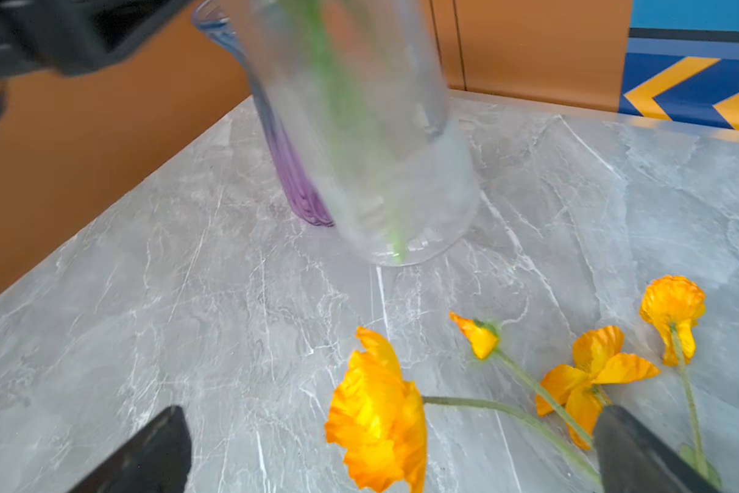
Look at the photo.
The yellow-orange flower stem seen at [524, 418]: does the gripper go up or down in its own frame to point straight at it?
down

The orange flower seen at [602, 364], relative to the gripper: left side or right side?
right

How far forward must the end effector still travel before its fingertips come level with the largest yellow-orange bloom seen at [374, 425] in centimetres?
4.4

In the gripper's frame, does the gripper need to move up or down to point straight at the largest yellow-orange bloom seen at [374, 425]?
down

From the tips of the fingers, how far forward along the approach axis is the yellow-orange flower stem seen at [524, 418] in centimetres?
11.3

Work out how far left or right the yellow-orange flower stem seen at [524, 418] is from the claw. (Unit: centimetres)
right: 8.9

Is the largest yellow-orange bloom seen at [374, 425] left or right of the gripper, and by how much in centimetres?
left: 0.5

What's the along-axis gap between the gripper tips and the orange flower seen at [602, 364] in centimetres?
12.2

